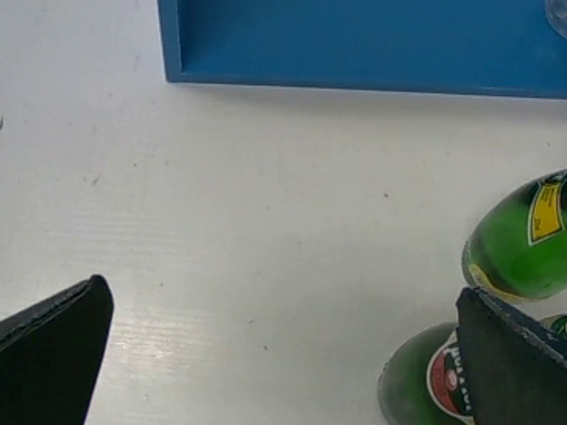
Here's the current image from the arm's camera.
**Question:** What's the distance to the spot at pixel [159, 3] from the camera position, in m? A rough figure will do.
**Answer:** approximately 0.38 m

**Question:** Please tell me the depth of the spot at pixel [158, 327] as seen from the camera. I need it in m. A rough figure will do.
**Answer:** approximately 0.39 m

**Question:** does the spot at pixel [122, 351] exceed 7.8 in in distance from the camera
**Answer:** yep

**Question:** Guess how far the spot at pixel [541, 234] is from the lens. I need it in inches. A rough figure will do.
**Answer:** approximately 13 in

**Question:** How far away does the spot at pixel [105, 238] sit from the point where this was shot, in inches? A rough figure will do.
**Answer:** approximately 16 in

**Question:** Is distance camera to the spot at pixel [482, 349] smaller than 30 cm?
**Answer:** yep

